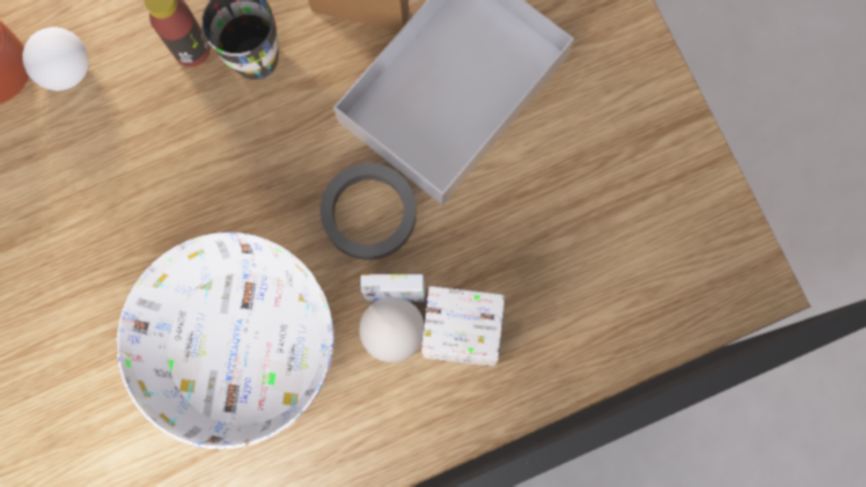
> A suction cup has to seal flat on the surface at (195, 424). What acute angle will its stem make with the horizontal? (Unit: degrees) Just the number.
19
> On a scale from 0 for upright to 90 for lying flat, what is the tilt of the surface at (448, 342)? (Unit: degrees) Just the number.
90
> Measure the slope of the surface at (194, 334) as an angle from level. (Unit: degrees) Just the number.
0
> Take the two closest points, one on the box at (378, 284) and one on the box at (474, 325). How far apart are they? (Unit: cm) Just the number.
0.7
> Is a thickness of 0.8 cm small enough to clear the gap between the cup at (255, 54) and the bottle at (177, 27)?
yes
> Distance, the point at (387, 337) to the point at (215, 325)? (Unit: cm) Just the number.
19.5
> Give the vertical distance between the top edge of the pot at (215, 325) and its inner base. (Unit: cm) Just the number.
9.7
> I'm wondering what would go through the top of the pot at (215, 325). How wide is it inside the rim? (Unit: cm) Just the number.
20.4
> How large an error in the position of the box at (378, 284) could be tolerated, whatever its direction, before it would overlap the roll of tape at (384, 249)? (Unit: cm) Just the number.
2.8
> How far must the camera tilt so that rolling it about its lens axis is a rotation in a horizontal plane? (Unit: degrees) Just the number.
11
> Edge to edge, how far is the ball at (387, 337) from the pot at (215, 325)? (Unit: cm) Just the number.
2.9
